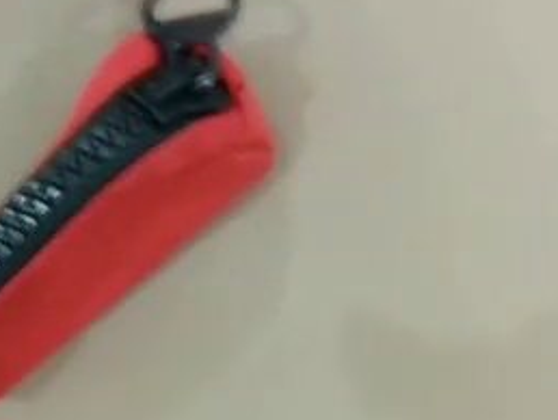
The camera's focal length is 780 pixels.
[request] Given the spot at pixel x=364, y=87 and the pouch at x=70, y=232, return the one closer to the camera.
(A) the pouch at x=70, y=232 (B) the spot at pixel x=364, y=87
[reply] A
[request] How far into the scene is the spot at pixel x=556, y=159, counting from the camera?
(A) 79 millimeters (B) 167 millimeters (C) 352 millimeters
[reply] C
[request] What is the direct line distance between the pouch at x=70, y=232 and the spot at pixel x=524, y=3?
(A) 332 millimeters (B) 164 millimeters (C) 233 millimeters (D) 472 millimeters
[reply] C
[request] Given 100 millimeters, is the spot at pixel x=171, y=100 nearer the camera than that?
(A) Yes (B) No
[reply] B
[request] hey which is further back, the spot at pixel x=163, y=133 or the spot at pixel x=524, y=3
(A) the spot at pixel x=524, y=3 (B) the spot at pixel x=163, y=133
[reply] A
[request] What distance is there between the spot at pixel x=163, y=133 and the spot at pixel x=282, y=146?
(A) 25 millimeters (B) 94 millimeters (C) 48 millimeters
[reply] B
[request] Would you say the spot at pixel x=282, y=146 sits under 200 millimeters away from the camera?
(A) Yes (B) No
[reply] B
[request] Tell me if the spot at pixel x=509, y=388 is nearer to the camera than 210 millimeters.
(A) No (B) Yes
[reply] A
